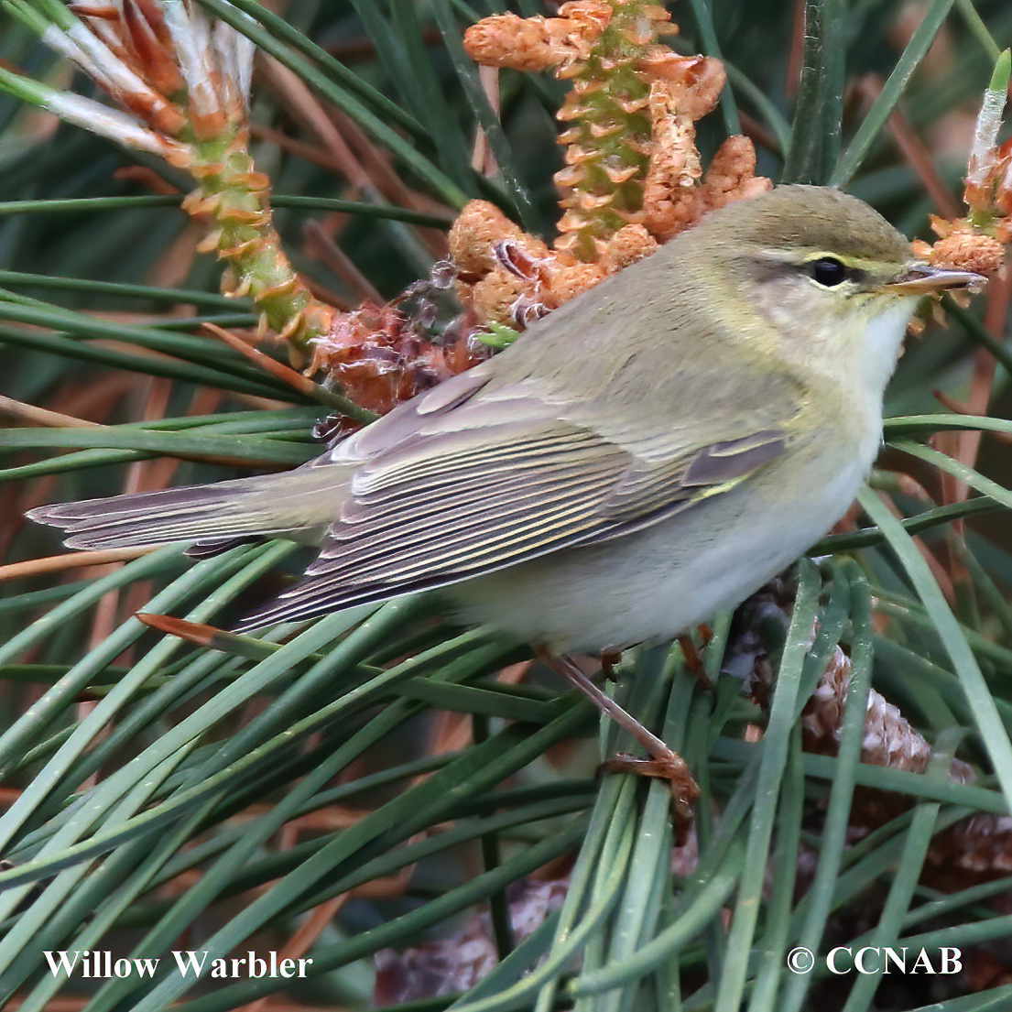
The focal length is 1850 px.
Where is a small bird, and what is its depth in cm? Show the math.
Pixel: (603, 441)
Edges: (78, 548), (977, 278)
Size in the image = sqrt((977 - 78)**2 + (548 - 278)**2) = 939 px
Physical size ~ 10.6 cm
Depth = focal length * physical size / size in the image = 1850 * 10.6 / 939 = 20.9 cm
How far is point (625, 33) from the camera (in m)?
0.188
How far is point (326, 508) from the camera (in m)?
0.204
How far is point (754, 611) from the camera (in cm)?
19.7
